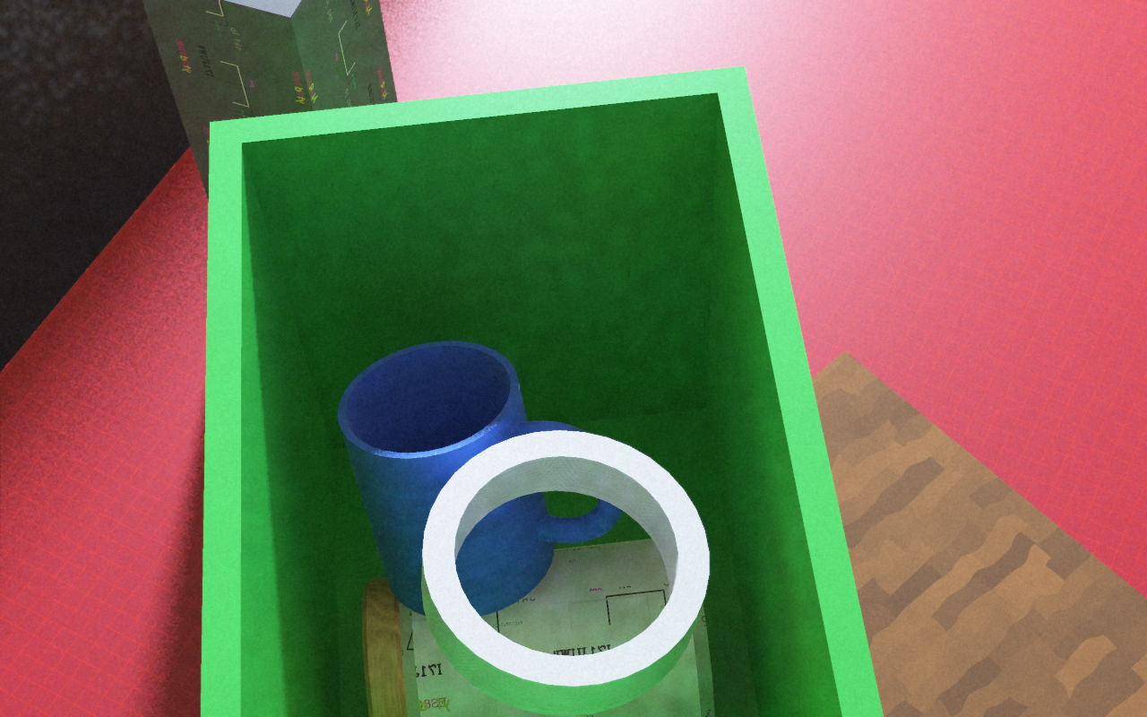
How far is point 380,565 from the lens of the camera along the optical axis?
2.632ft

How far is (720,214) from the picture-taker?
0.69 m

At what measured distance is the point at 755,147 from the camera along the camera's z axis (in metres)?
0.65

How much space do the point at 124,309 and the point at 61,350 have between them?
3.7cm

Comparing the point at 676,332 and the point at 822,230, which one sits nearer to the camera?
the point at 676,332

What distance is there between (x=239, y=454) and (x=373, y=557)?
0.23m

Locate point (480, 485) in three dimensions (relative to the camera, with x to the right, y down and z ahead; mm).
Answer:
(-32, 44, 617)

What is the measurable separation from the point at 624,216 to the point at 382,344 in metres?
0.13

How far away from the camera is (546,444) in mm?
628

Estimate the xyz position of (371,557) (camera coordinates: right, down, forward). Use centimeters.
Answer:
(-9.1, 8.9, 80.5)

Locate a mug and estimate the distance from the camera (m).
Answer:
(407, 485), 0.642 m

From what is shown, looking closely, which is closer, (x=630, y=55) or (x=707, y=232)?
(x=707, y=232)

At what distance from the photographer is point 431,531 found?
0.60m

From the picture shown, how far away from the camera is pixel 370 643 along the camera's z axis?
2.257 feet

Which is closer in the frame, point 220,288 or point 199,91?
point 220,288

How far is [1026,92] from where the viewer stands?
3.108ft

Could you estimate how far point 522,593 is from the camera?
686 mm

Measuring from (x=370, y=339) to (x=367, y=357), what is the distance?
0.53 inches
